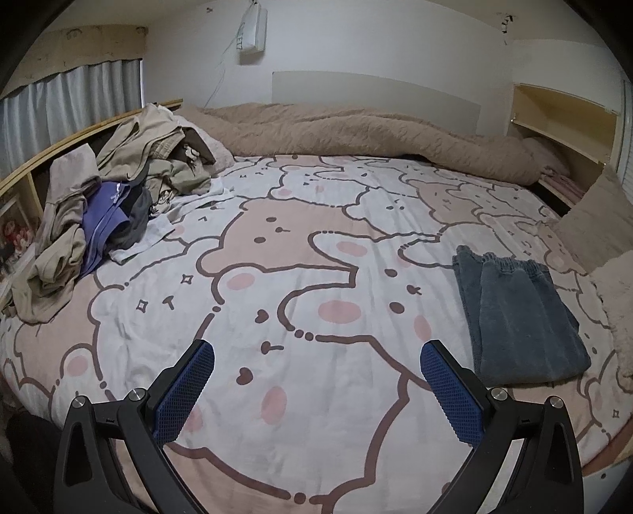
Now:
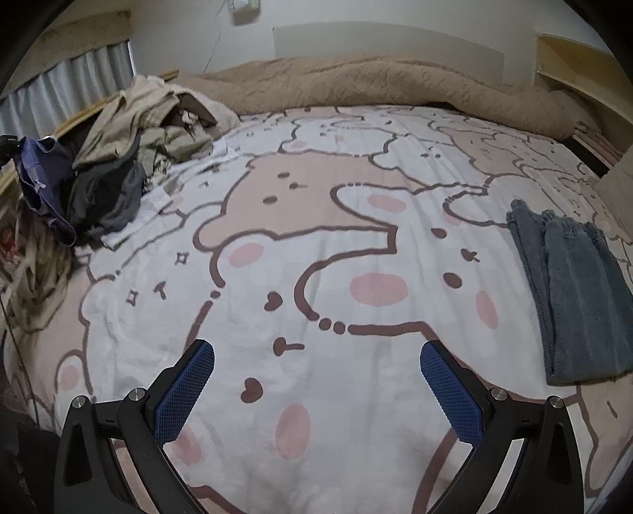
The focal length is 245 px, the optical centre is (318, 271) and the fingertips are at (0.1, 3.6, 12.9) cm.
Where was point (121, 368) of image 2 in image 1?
[134, 359]
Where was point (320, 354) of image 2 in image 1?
[294, 354]
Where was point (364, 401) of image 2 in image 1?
[324, 386]
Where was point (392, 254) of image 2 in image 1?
[351, 288]
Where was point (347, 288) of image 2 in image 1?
[316, 310]
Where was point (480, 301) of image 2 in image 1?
[417, 323]
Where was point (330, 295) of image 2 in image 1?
[304, 314]
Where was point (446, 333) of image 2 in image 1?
[387, 343]
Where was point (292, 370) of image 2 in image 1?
[274, 363]
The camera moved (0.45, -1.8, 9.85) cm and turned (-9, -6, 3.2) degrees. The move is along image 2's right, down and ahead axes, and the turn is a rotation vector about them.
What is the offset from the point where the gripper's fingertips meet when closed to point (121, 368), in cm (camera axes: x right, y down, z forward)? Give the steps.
Match in image 1: (134, 359)
Lens distortion: too large to triangulate
Depth ~ 19.9 cm
Right of the camera ~ -23.1 cm
Down from the camera ~ 11.3 cm
Offset = (right, down, depth) - fingertips = (-23.1, 11.3, 19.9) - (0.1, 3.6, 12.9) = (-23.2, 7.7, 7.0) cm
Would the fingertips close on that exact spot? no
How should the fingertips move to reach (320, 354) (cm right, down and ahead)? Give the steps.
Match in image 1: (294, 354)
Lens distortion: small
With the camera's turn undone = (294, 354) rotated by (9, 6, -3.2) degrees = (324, 313)
Disparity in y = 313 - 354 = -41 px
Pixels from centre = 313 - 271 = 42 px
Depth = (focal length * move down - pixels from centre * move ahead) / disparity = (245 * (-1.8) - 42 * 9.85) / (-41) = (-441 - 413.7) / (-41) = -854.7 / (-41) = 20.8 cm
Right of the camera ~ 0.1 cm
Down from the camera ~ 7.4 cm
Offset = (right, down, depth) - fingertips = (0.1, 7.4, 20.8) - (0.1, 3.6, 12.9) = (0.0, 3.8, 7.9) cm
Would the fingertips close on that exact spot? no
